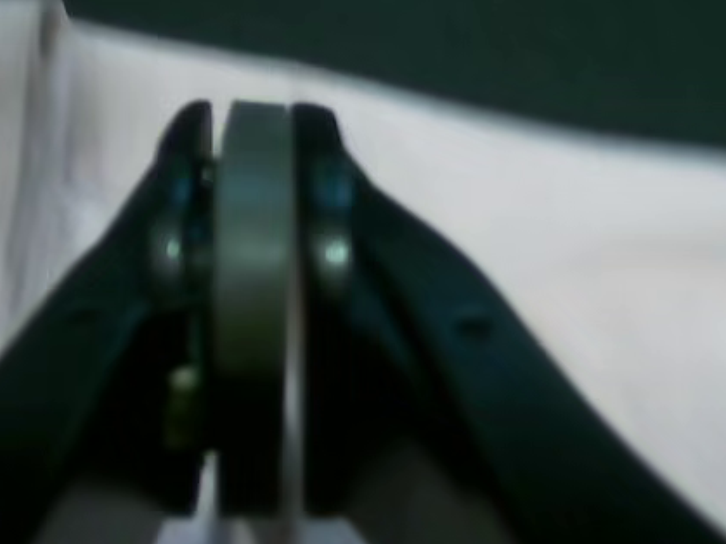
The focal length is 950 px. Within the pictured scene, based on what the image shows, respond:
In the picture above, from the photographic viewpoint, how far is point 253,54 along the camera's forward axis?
0.763 ft

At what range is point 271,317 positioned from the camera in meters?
0.089

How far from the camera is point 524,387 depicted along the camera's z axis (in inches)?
2.98

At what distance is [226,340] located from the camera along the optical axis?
8.9 centimetres

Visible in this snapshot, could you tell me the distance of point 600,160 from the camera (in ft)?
0.738

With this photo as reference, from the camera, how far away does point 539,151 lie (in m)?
0.225

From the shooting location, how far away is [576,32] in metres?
0.242

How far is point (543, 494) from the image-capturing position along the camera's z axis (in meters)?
0.065

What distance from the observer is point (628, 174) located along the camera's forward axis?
22.4 cm
